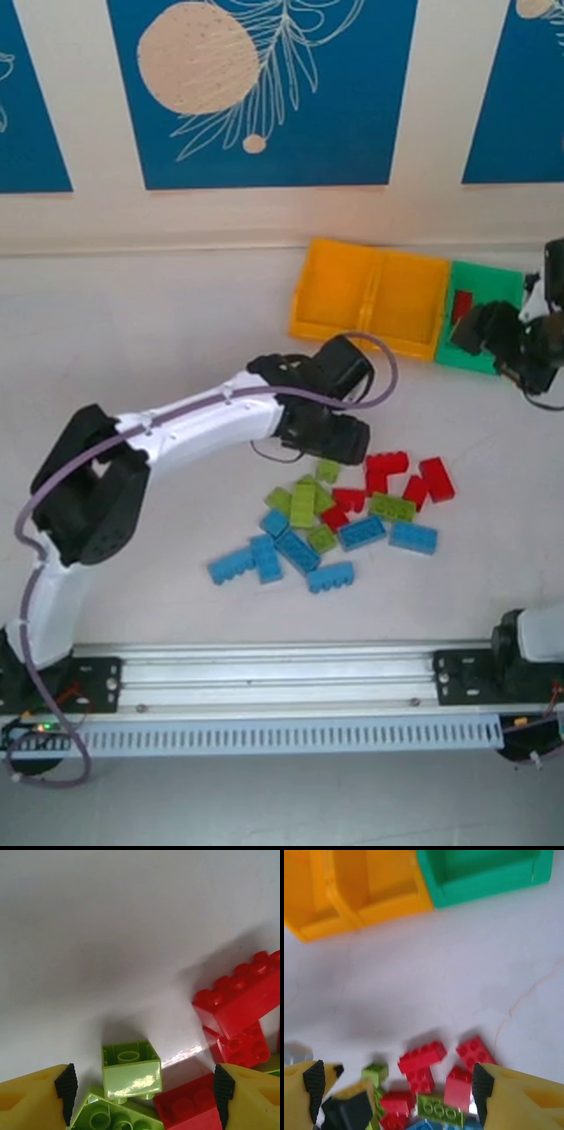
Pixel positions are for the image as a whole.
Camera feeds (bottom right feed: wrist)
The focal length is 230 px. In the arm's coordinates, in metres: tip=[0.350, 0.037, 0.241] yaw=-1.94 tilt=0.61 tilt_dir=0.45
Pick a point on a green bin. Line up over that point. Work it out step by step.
Green bin: pixel (484, 873)
Spot straight below the gripper: (479, 1005)
Error right in the picture ≈ 0.008 m
Error up in the picture ≈ 0.148 m
Picture right, in the arm's axes = (cos(yaw), sin(yaw)) = (cos(-1.94), sin(-1.94)) = (-0.361, -0.933)
Picture up, in the arm's axes = (-sin(yaw), cos(yaw)) = (0.933, -0.361)
Move = error right × picture right + error up × picture up = 0.008 × (-0.361, -0.933) + 0.148 × (0.933, -0.361) = (0.135, -0.061) m
Goal = tip + move = (0.350, 0.037) + (0.135, -0.061) = (0.485, -0.024) m
Distance to move = √(0.135² + (-0.061)²) = 0.148 m
Lined up before moving (within 0.02 m)? 0.148 ≥ 0.02, so no
